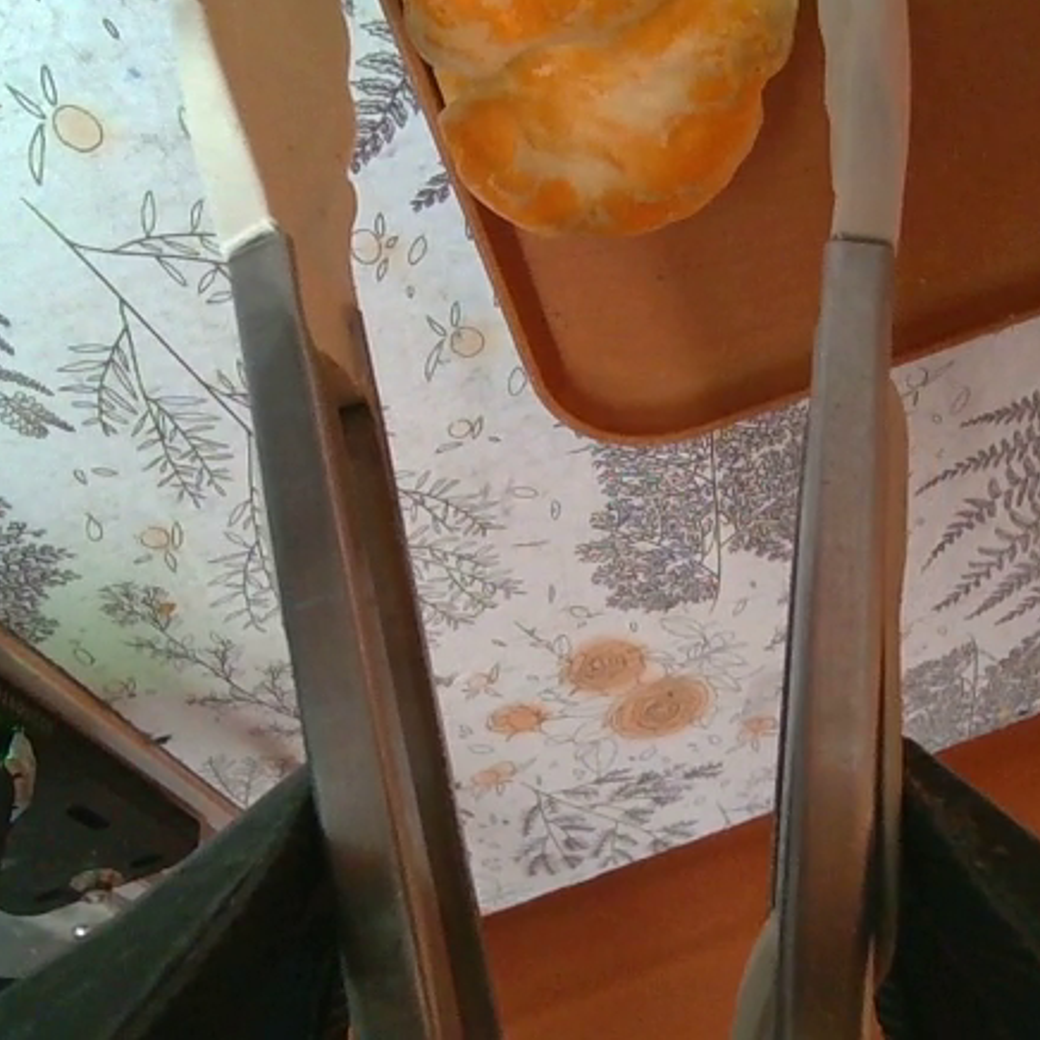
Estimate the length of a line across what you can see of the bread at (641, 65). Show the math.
Physical size ≈ 5.4 cm
Opposite edges: (432, 65), (781, 65)
Size in pixels = 781 - 432 = 349 px
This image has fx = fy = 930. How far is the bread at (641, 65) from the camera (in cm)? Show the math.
Distance from the camera = focal length × physical size / size in pixels = 930 × 5.4 / 349 = 14.4 cm
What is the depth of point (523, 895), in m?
0.43
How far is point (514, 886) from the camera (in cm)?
42.5
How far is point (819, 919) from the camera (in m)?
0.07
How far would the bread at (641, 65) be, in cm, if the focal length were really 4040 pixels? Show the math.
Distance from the camera = focal length × physical size / size in pixels = 4040 × 5.4 / 349 = 62.5 cm
